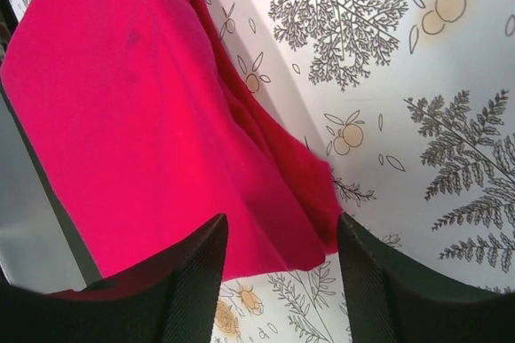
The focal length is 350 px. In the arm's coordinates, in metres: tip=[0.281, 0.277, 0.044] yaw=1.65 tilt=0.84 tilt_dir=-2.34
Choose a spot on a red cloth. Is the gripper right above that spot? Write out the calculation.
Red cloth: at (153, 140)
Going straight down, the gripper lands at: (282, 219)
Offset right in the picture ≈ -0.093 m
Offset up in the picture ≈ 0.024 m
Picture right, in the arm's axes = (cos(yaw), sin(yaw)) = (cos(1.65), sin(1.65)) = (-0.079, 0.997)
Picture up, in the arm's axes = (-sin(yaw), cos(yaw)) = (-0.997, -0.079)
Move = offset right × picture right + offset up × picture up = -0.093 × (-0.079, 0.997) + 0.024 × (-0.997, -0.079) = (-0.017, -0.095) m
New position = tip + move = (0.281, 0.277) + (-0.017, -0.095) = (0.264, 0.182) m
Distance to move = √((-0.017)² + (-0.095)²) = 0.097 m
Lined up (within 0.02 m)? 0.097 ≥ 0.02, so no
